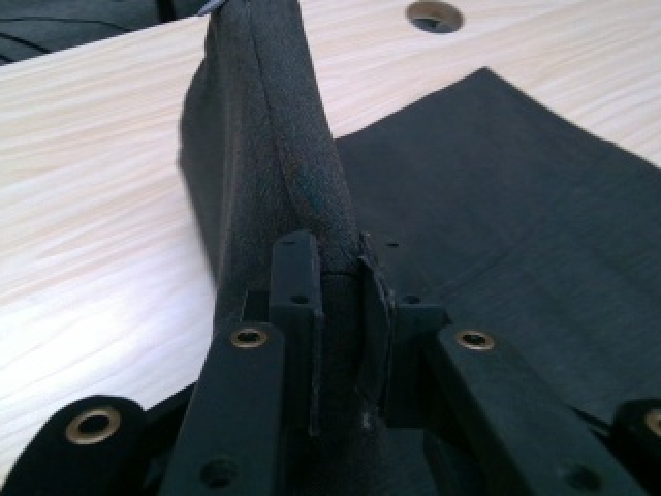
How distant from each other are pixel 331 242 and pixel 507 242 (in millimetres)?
194

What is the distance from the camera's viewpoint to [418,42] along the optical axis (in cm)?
37.1

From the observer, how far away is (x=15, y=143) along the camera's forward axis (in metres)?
0.28

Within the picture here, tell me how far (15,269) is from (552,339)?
0.968 feet

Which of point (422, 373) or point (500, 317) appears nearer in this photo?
point (422, 373)

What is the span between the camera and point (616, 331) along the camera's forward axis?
25.1cm

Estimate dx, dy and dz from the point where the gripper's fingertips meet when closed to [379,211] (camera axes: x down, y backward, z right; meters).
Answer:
(-0.030, -0.164, 0.028)

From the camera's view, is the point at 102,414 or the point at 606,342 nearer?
the point at 102,414

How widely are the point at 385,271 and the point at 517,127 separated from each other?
0.906 ft

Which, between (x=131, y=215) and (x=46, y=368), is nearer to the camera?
(x=46, y=368)

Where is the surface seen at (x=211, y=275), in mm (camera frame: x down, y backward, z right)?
(16, -246, -66)

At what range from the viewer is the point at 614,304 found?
0.850 feet

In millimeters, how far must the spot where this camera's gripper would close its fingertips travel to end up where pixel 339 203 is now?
19

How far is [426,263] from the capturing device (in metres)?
0.26

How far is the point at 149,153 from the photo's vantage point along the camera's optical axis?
28.8cm

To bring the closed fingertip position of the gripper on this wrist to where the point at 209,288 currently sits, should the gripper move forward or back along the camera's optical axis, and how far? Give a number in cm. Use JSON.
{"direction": "forward", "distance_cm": 12.9}

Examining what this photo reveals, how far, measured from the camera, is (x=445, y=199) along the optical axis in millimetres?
287

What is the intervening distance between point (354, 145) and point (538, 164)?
12.3 centimetres

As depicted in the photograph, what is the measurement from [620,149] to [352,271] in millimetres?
296

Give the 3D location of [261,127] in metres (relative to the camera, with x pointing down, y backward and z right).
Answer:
(-0.035, -0.130, -0.020)

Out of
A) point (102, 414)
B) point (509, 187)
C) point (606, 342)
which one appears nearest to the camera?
point (102, 414)

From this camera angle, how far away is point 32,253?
0.24m

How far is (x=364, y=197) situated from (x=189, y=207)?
0.11 meters

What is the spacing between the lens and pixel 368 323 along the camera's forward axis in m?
0.10

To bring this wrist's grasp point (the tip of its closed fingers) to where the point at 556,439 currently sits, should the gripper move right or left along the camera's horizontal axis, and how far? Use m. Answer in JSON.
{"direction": "right", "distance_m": 0.025}

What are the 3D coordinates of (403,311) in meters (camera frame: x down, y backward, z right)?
(0.011, -0.081, 0.013)

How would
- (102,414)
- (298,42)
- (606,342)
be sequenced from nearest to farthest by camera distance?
(102,414), (298,42), (606,342)
